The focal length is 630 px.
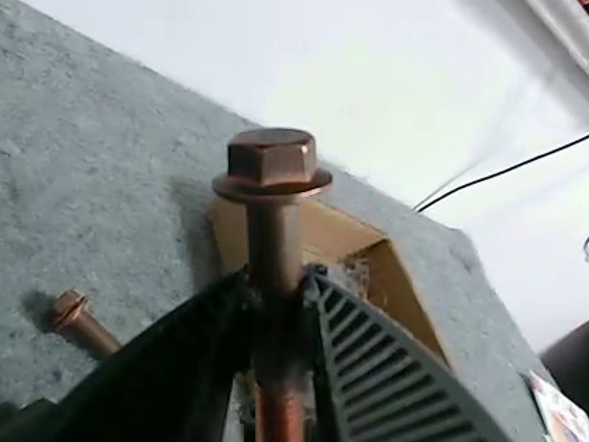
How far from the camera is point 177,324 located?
11.3cm

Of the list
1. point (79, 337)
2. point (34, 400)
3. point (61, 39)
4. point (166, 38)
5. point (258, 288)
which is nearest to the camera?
point (258, 288)

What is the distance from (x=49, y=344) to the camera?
25.5 centimetres

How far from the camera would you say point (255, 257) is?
0.11 metres

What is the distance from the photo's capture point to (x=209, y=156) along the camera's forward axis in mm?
467

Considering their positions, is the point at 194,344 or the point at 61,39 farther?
the point at 61,39

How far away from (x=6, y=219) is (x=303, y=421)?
0.696 ft

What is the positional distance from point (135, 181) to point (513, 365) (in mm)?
438

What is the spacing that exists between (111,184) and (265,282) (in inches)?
10.48

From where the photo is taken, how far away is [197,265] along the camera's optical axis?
36.3cm

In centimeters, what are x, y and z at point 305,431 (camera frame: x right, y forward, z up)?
(0.2, 12.1, -4.0)

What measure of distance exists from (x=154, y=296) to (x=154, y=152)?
129 mm

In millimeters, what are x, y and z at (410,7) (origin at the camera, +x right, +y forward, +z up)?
(98, 535, 181)

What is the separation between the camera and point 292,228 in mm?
109

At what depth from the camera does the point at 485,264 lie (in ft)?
2.89

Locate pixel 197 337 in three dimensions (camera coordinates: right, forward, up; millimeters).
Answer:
(-17, 110, -20)

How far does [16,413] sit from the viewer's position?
0.734ft

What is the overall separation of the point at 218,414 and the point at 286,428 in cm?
2.1

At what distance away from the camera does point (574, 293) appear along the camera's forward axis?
102.6 centimetres

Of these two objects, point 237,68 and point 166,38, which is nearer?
point 166,38

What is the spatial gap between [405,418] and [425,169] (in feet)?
2.10

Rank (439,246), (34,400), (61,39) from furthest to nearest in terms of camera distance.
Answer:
(439,246) > (61,39) > (34,400)

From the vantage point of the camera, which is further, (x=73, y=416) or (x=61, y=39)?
(x=61, y=39)
